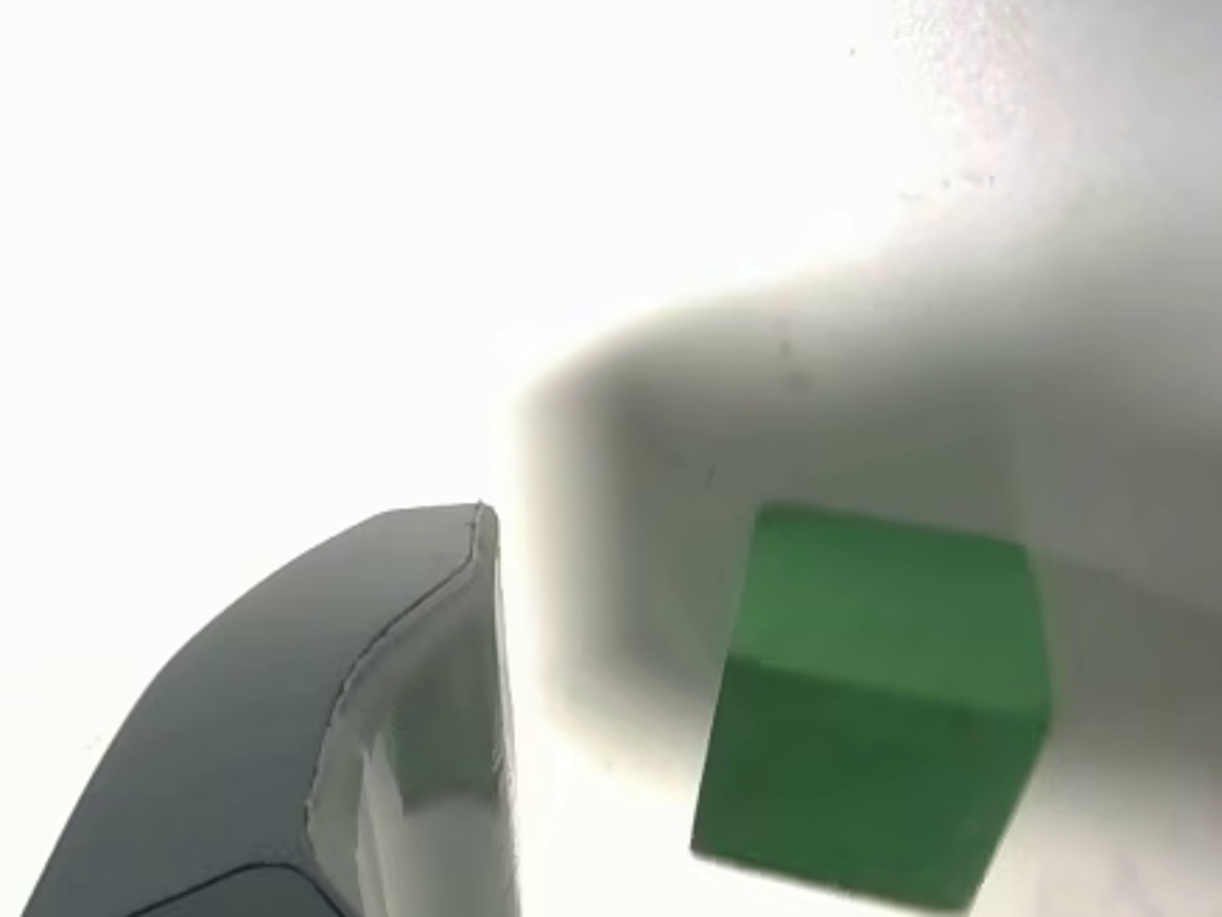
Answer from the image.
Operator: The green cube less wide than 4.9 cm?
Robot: yes
